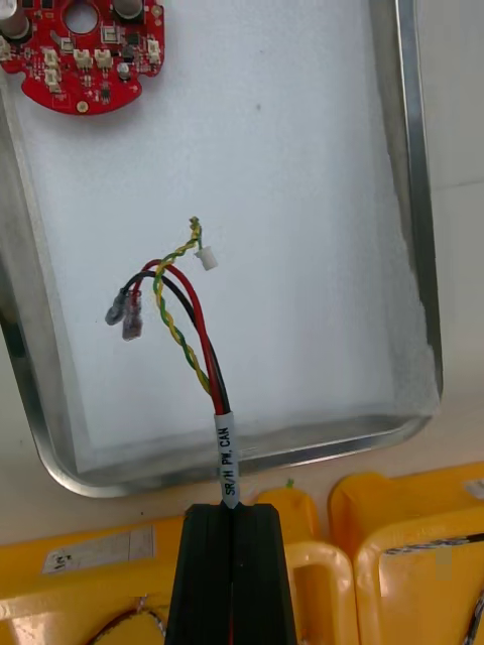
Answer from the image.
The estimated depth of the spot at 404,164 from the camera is 0.230m.
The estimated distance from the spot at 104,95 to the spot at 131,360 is 0.156m.
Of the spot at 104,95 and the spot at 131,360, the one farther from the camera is the spot at 131,360.
